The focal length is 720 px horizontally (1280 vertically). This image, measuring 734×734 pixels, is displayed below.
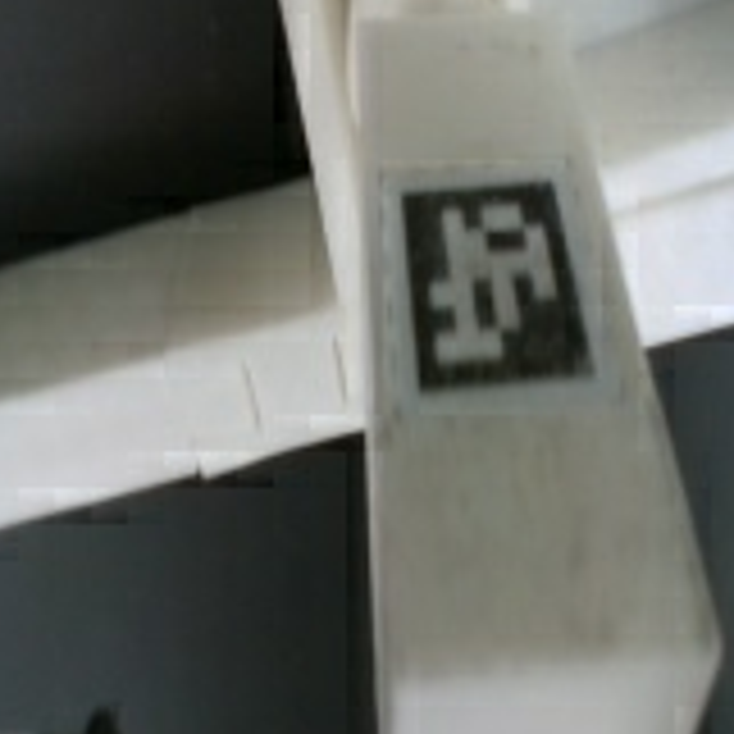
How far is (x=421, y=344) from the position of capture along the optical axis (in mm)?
82

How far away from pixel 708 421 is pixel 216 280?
0.14 metres

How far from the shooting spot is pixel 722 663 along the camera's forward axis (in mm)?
250

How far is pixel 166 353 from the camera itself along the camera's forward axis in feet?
0.51

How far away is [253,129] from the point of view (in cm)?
16.9

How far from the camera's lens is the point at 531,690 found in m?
0.07

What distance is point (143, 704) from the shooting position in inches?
10.03

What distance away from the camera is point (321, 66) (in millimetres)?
128

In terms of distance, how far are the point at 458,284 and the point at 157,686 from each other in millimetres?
197

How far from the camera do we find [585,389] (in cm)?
7.8

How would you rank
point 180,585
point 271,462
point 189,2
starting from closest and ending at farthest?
1. point 189,2
2. point 271,462
3. point 180,585

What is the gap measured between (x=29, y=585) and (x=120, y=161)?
10.1cm

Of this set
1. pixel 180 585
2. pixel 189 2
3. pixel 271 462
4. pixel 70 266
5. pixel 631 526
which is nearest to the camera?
pixel 631 526

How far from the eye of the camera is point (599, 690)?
66mm

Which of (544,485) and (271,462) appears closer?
(544,485)

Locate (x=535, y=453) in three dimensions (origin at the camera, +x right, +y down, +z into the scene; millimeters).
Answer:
(18, 5, 75)

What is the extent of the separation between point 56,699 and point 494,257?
0.22 meters

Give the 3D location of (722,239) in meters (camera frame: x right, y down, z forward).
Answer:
(0.072, -0.014, 0.144)

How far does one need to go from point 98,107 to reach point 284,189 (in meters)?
0.04

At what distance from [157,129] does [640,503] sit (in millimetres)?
130

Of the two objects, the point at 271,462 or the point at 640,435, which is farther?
the point at 271,462

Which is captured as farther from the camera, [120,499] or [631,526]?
[120,499]

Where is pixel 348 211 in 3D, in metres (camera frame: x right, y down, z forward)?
(-0.004, -0.017, 0.141)
